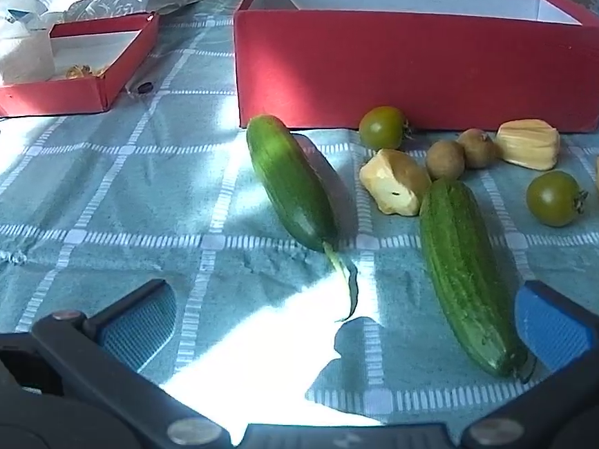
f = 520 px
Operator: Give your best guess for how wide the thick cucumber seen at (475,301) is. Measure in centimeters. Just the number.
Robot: 3.3
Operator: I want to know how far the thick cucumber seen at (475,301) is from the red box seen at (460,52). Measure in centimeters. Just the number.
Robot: 21.0
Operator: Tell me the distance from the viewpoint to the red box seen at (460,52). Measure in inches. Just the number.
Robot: 14.8
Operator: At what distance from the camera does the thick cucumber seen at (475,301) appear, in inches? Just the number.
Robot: 8.9
